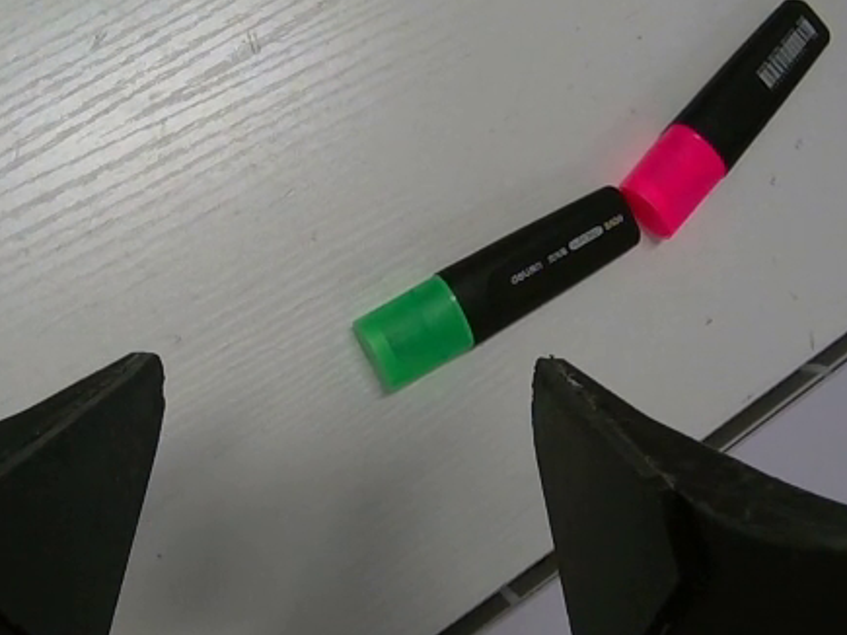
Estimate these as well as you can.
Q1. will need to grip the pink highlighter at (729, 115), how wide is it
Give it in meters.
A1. 0.026

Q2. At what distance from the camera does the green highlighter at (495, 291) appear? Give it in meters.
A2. 0.251

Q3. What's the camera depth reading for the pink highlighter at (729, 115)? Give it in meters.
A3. 0.271

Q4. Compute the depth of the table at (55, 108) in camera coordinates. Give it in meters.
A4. 0.235

